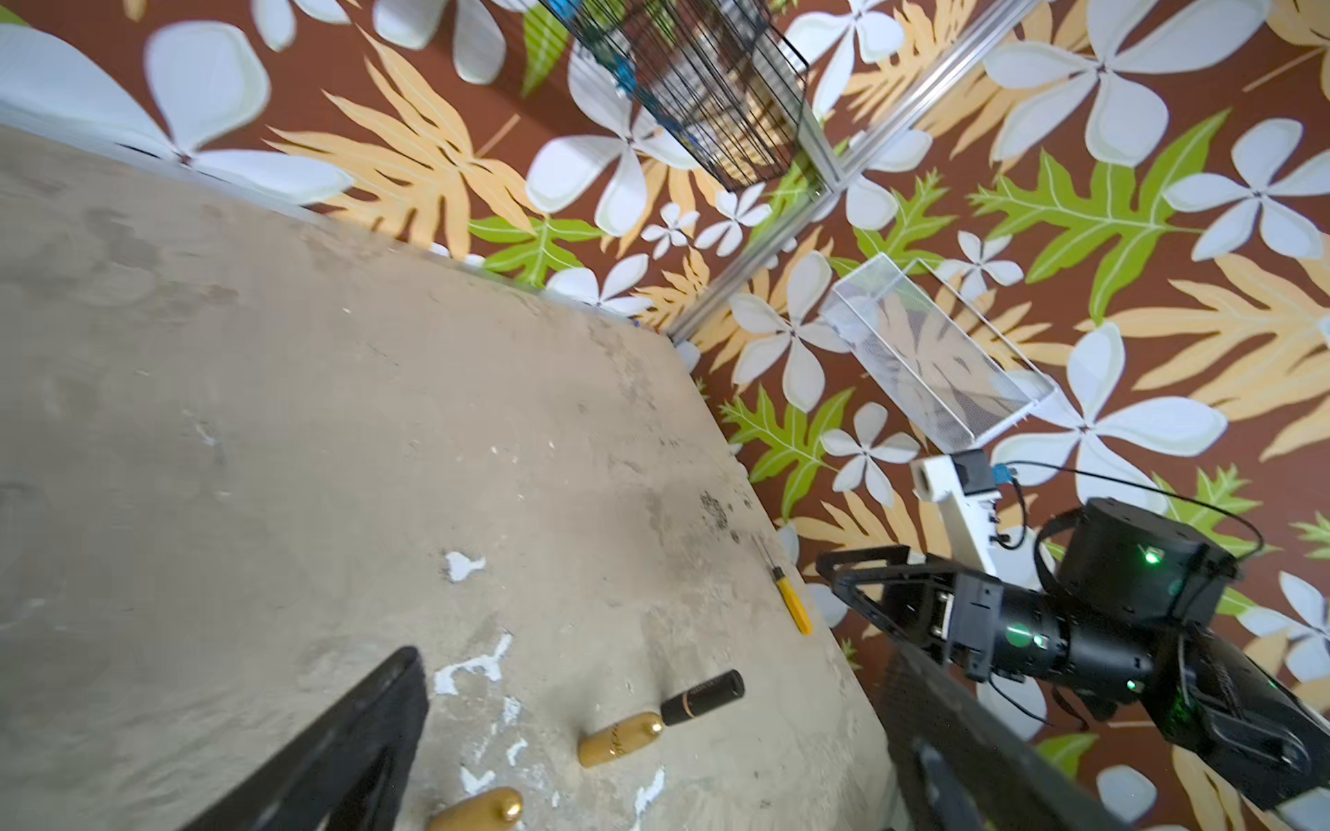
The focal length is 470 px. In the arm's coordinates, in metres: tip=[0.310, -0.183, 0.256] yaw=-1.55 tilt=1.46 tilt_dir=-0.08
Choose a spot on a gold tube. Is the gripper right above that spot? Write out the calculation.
Gold tube: pixel (630, 734)
Spot straight below the gripper: below the picture
Gap right in the picture ≈ 0.153 m
Gap up in the picture ≈ 0.085 m
Picture right, in the arm's axes = (cos(yaw), sin(yaw)) = (cos(-1.55), sin(-1.55)) = (0.021, -1.000)
Picture up, in the arm's axes = (-sin(yaw), cos(yaw)) = (1.000, 0.021)
Move = gap right * picture right + gap up * picture up = 0.153 * (0.021, -1.000) + 0.085 * (1.000, 0.021) = (0.088, -0.151) m
Goal = tip + move = (0.310, -0.183) + (0.088, -0.151) = (0.398, -0.334) m
Distance to move = sqrt(0.088^2 + (-0.151)^2) = 0.175 m
Lined up (within 0.02 m)? 0.175 >= 0.02, so no
